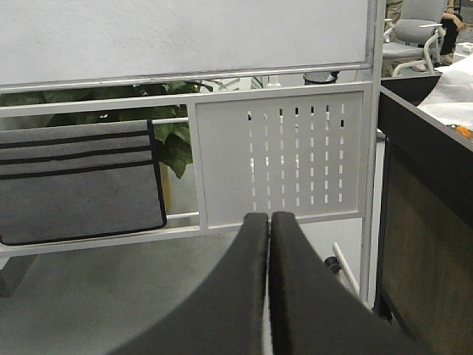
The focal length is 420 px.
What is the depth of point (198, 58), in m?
0.944
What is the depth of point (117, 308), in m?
1.341
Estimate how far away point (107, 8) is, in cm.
87.5
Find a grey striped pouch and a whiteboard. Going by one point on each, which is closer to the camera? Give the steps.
Grey striped pouch: at (78, 181), depth ~ 98.8 cm
Whiteboard: at (87, 13), depth ~ 87.5 cm
Compare the depths: 87.5 < 98.8
Closer to the camera: whiteboard
